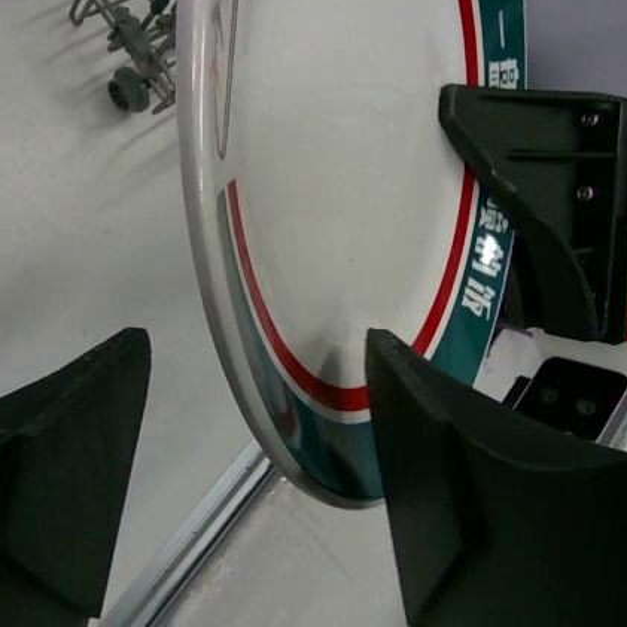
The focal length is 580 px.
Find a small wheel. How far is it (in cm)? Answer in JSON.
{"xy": [127, 87], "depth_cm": 43.1}
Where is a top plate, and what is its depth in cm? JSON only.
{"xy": [338, 216], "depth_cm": 17.0}
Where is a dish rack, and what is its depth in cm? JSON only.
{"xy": [146, 37], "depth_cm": 39.2}
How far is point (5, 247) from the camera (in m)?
0.40
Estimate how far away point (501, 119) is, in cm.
21.5
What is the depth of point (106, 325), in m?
0.44
